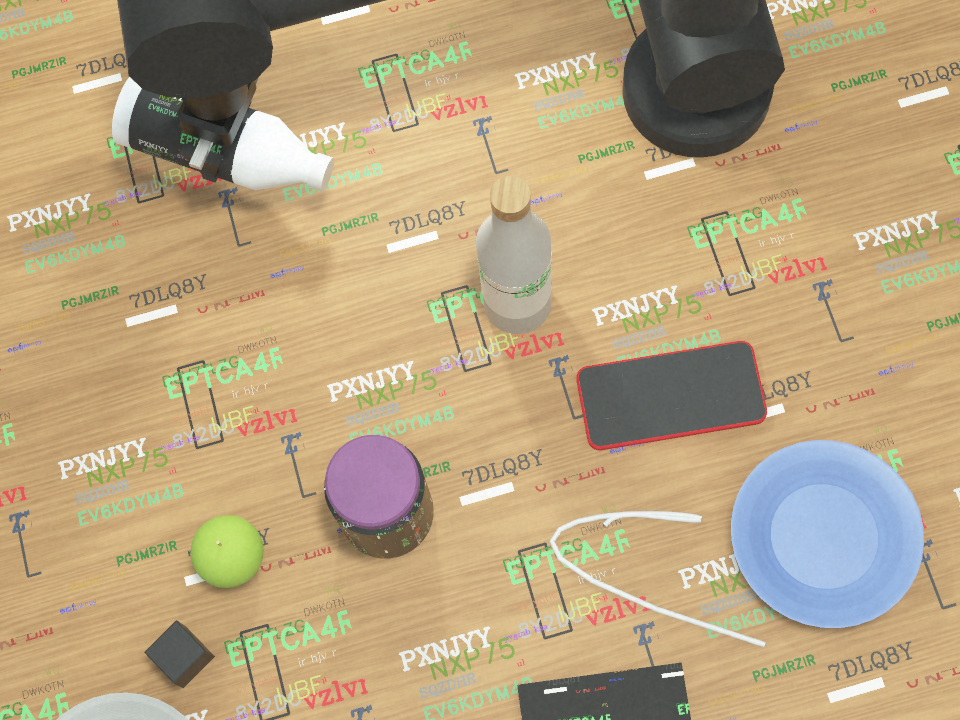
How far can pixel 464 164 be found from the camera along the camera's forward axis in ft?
4.732

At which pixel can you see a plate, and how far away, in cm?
(827,534), 131.8 cm

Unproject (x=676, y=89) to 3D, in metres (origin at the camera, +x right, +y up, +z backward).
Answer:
(0.162, 0.223, -1.316)

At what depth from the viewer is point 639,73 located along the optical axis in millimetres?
1423

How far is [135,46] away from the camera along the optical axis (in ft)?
3.567

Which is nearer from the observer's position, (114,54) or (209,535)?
(209,535)

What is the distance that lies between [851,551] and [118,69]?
794mm

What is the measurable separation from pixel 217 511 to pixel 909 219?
0.655 metres

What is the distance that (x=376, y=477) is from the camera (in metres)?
1.231

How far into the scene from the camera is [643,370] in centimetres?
136.5

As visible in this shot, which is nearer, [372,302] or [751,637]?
[751,637]

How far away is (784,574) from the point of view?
130.8 cm

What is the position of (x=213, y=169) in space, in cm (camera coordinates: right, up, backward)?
(-22.0, 15.7, -131.3)

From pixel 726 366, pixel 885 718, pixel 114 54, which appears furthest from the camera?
pixel 114 54

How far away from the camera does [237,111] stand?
126.8 centimetres

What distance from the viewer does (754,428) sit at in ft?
4.440

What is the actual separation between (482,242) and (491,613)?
0.308 meters

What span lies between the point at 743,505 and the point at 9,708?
0.627m

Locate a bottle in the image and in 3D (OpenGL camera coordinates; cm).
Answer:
(514, 260), at (2.7, 7.8, -124.2)
